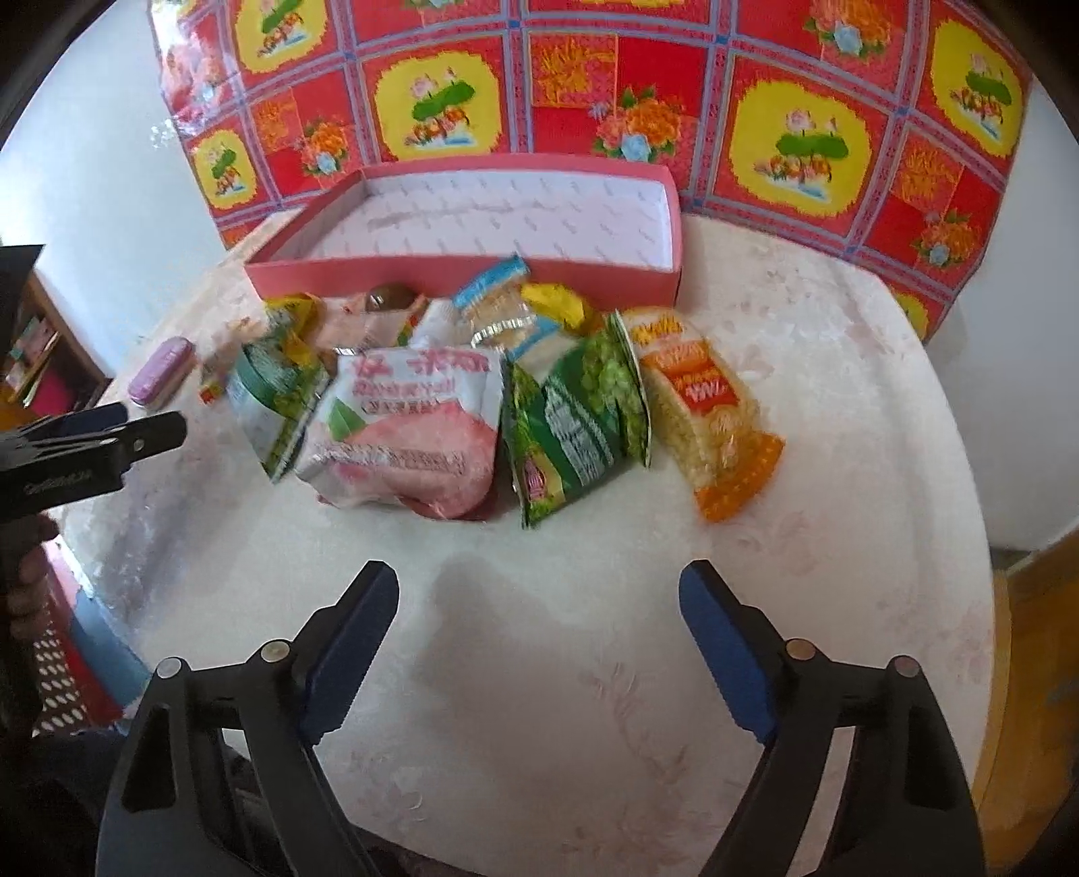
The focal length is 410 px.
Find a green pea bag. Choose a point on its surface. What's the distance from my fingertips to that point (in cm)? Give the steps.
Where the fingertips would meet: pixel (544, 565), depth ≈ 12.9 cm
Green pea bag: pixel (571, 428), depth ≈ 13.1 cm
Ahead = object depth − fingertip depth = 13.1 − 12.9 = 0.2 cm
Right of the fingertips ≈ 0.9 cm
Down from the fingertips ≈ -4.4 cm
Distance = √(ahead² + right² + down²) = √(0.2² + 0.9² + (-4.4)²) = 4.5 cm
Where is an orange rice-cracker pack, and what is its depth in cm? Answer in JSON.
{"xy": [706, 415], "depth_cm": 14.0}
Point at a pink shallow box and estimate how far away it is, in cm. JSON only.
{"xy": [597, 227], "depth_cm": 25.5}
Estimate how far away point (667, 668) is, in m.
0.11
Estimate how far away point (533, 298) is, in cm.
17.1
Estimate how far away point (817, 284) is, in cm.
22.2
